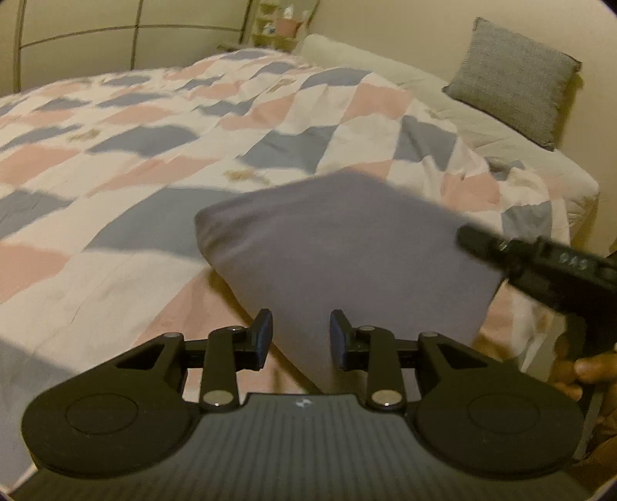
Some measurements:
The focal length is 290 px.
<question>Which sits in front relative to the camera, the folded grey garment located at (347, 247) or the checked quilt located at (154, 147)? Answer in a sentence.</question>
<answer>Depth-wise, of the folded grey garment located at (347, 247) and the checked quilt located at (154, 147), the nearer is the folded grey garment.</answer>
<question>Find the depth of the point at (340, 17). (in millimeters) Roughly is fine. Answer in a sentence.</question>
<answer>The point at (340, 17) lies at roughly 1167 mm from the camera.</answer>
<question>What is the depth value of the point at (233, 358)? (in millimeters) Roughly is fine. Answer in a sentence.</question>
<answer>The estimated depth of the point at (233, 358) from the camera is 80 mm.</answer>
<question>camera to the point at (304, 264) distance pls
(in millimeters) Roughly is fine. Tell me briefly.</question>
<answer>The scene depth at the point at (304, 264) is 180 mm.</answer>
<question>How much extra depth does the point at (276, 19) have over the point at (472, 254)? (in millimeters) Roughly is fine. Answer in a sentence.</question>
<answer>From the viewpoint, the point at (276, 19) is farther than the point at (472, 254) by approximately 1232 mm.</answer>
<question>Tell me the distance between the camera and the point at (372, 245). (in millimeters) Roughly is fine. Answer in a sentence.</question>
<answer>The distance between the lens and the point at (372, 245) is 195 mm.</answer>
